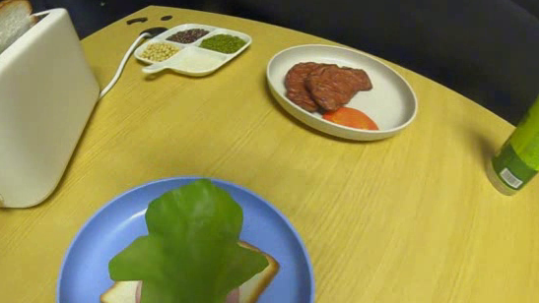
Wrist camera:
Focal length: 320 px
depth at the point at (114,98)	39 centimeters
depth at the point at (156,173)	31 centimeters
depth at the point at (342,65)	46 centimeters
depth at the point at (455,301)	23 centimeters
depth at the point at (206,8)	68 centimeters
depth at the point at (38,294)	20 centimeters
